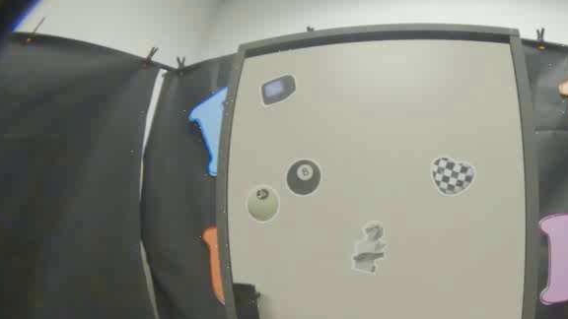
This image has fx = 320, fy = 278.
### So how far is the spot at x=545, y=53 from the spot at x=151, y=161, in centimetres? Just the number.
171.3

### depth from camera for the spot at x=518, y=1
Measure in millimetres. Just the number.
1145

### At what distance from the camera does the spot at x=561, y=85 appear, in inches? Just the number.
35.5

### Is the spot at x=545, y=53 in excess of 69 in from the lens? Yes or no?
no

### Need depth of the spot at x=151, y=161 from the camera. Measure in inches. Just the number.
52.4

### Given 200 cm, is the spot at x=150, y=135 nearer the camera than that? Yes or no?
yes

